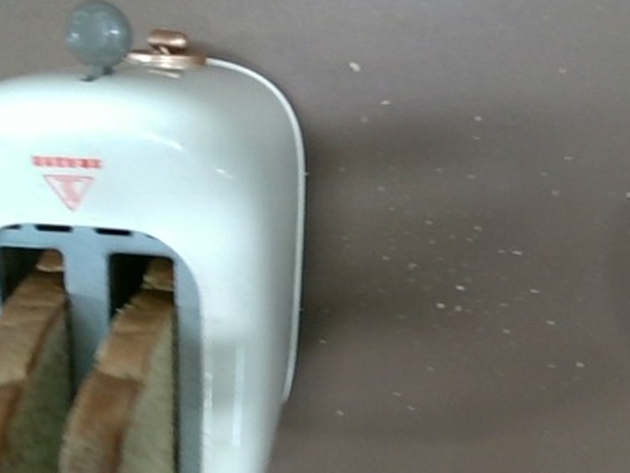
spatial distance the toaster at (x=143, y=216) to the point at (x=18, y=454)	3 in
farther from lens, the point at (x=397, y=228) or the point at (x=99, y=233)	the point at (x=397, y=228)
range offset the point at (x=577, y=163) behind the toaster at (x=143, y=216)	6 in
